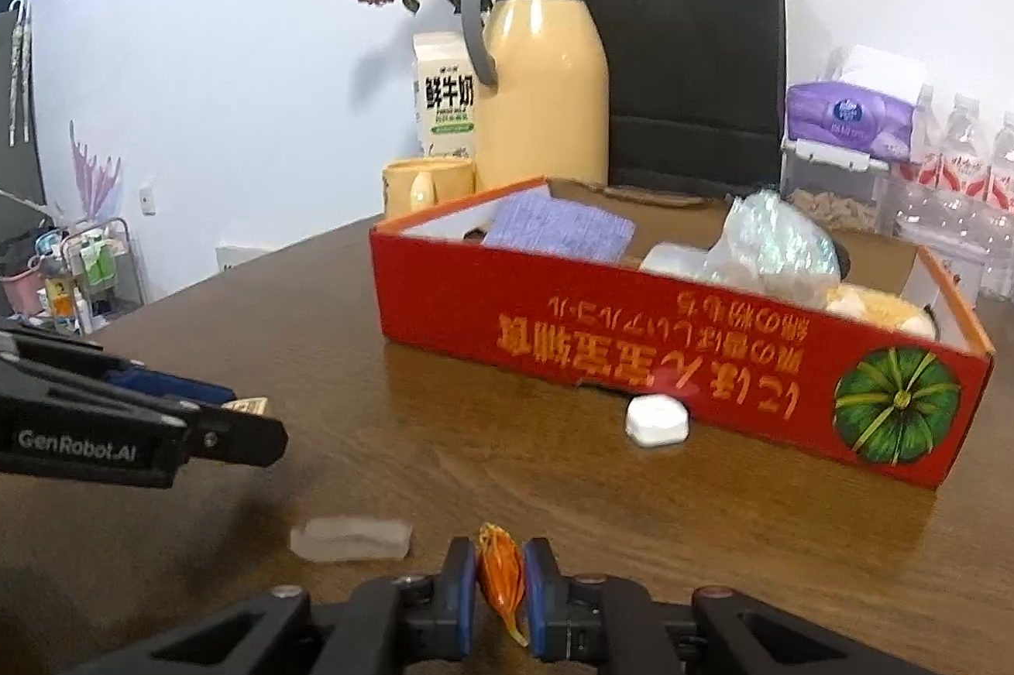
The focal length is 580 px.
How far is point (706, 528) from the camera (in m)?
0.21
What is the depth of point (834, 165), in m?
0.46
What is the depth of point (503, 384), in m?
0.30
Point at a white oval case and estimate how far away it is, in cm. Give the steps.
Pixel: (657, 420)
Edge pixels: (624, 421), (690, 421)
Size in pixels = 690 - 624 = 66 px
True size ~ 3.1 cm
Depth = focal length * true size / size in pixels = 580 * 3.1 / 66 = 27.2 cm
